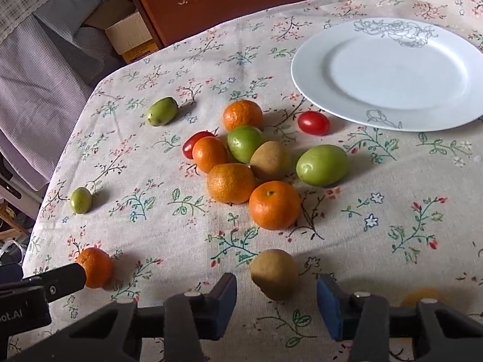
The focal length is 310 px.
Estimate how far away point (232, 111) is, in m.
0.242
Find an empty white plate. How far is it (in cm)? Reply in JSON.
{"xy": [396, 71], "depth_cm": 26.0}
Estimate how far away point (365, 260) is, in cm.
17.5
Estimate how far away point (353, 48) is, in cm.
29.2
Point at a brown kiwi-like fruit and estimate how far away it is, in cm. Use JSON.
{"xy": [274, 274], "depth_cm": 15.5}
